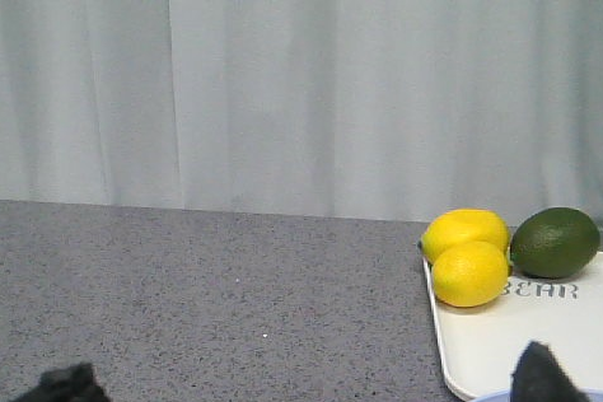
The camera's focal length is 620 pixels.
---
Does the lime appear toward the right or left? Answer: right
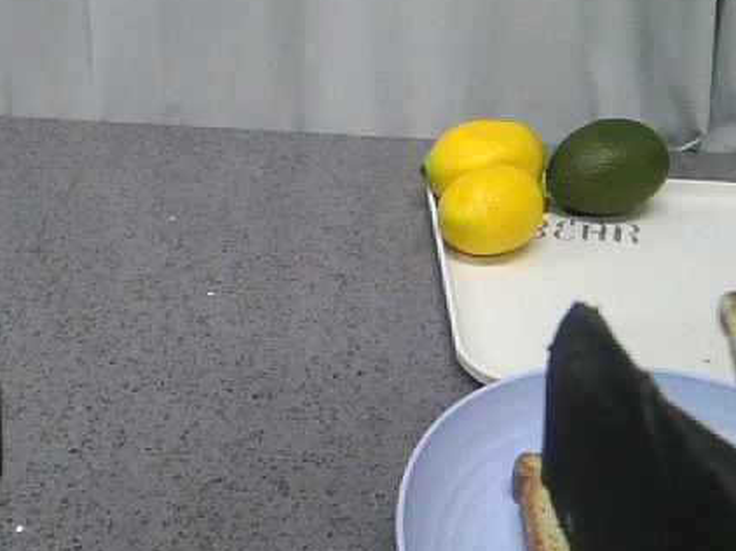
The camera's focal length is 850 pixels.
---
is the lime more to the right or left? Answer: right
